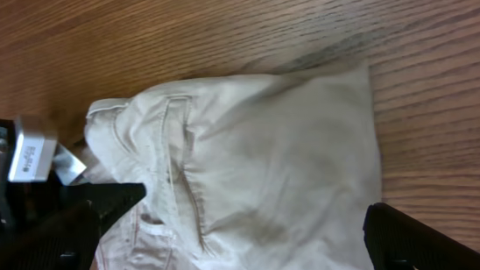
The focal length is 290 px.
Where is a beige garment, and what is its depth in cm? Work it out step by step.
Pixel: (248, 149)
Edges: (136, 182), (378, 167)
Size in pixels = √((378 − 136)² + (182 − 167)²) = 242 px
Physical size ≈ 23.2 cm
Depth = focal length × physical size / size in pixels = 290 × 23.2 / 242 = 27.8 cm
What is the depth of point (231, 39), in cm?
26.2
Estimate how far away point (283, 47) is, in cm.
25.0
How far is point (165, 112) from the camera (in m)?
0.275
